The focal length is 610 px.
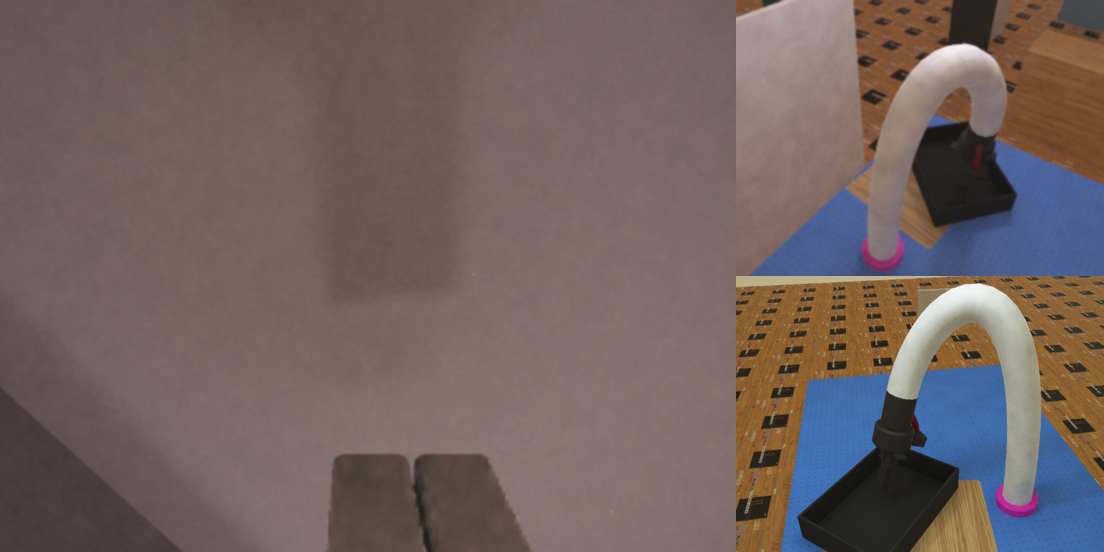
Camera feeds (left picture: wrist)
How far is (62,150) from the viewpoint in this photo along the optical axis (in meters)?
0.116

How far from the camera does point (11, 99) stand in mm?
111

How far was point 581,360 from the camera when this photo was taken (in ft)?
0.493

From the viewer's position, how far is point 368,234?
0.426 ft

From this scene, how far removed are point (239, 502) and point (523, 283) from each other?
91 millimetres

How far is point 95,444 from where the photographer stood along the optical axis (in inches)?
5.75

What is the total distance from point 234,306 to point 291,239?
0.020 meters

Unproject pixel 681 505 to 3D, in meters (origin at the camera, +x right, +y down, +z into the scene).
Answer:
(0.090, 0.065, 0.176)

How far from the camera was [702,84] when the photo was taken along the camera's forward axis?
0.404ft

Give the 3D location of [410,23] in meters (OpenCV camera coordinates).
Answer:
(0.008, -0.047, 0.112)

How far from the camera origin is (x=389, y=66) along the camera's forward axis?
0.115 m

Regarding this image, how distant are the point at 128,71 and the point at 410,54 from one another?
5.2cm

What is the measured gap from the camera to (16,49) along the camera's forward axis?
0.107 meters

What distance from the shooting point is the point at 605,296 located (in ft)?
0.468

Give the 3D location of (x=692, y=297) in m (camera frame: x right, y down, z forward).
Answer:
(0.077, 0.005, 0.146)
